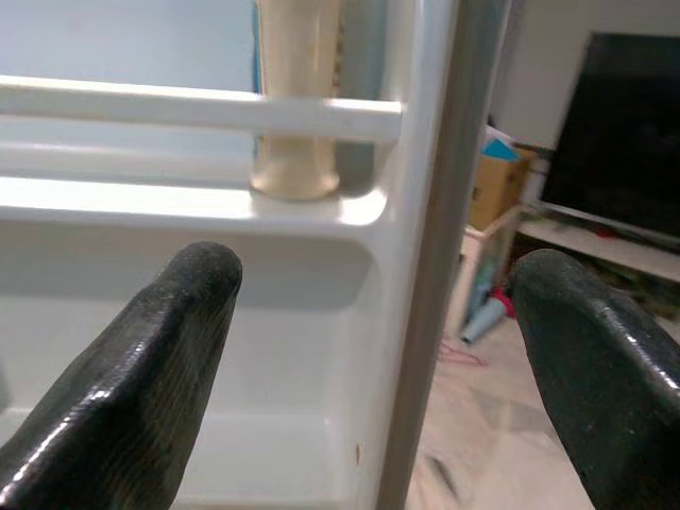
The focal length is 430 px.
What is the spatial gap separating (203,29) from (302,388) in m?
0.215

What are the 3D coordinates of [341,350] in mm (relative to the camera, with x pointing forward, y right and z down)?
(262, 1, 60)

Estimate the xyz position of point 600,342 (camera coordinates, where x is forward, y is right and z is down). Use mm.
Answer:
(70, 43, 15)

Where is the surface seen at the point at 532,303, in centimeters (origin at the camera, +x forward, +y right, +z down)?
(9.0, 4.1, 1.1)

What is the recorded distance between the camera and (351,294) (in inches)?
9.60

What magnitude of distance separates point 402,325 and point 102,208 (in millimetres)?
139

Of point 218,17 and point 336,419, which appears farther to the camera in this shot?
point 336,419

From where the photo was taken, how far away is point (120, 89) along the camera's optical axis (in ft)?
0.516

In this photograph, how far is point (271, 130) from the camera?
0.167m

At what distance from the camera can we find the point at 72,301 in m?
0.249

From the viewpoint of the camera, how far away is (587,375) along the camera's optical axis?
73mm

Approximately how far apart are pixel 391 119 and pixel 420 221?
0.136 feet

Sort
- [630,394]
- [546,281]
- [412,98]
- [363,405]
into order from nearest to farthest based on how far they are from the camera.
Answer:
1. [630,394]
2. [546,281]
3. [412,98]
4. [363,405]

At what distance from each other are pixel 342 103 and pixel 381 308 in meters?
0.091

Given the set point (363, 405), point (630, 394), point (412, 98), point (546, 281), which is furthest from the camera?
point (363, 405)

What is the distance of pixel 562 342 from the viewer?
80 mm

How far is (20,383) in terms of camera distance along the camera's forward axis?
0.274m

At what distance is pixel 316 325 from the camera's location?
10.21 inches

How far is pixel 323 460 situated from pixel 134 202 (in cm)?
19.8

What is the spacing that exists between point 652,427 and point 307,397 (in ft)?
0.812

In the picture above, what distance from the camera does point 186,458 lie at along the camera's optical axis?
2.91 inches

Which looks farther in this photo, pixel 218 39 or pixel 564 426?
pixel 218 39

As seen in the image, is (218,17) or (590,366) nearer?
(590,366)
